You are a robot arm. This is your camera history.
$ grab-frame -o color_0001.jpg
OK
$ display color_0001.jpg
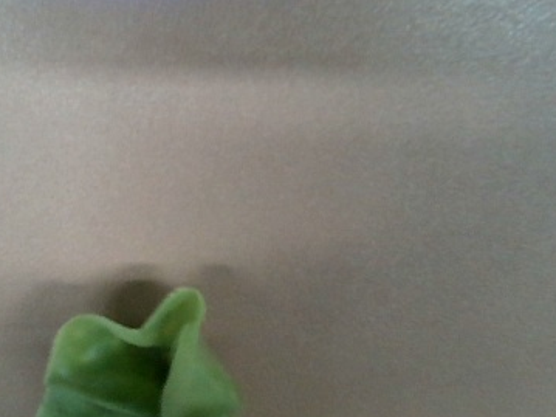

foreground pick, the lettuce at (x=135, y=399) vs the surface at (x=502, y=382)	the lettuce at (x=135, y=399)
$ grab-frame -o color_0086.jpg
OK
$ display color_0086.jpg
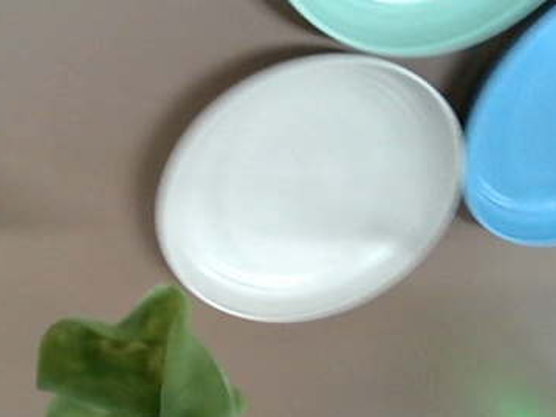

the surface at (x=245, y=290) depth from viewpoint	42.0 cm
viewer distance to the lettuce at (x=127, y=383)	13.6 cm
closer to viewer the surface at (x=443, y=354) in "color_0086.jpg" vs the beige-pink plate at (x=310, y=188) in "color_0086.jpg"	the beige-pink plate at (x=310, y=188) in "color_0086.jpg"
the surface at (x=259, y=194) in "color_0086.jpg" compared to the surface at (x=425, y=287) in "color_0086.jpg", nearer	the surface at (x=259, y=194) in "color_0086.jpg"
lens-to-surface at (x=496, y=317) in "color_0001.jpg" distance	15.5 cm
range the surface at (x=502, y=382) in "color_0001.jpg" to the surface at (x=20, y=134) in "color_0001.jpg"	13.5 cm
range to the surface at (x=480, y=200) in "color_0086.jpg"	43.2 cm
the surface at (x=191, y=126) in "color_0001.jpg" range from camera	12.6 cm
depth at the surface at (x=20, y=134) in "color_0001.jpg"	12.1 cm
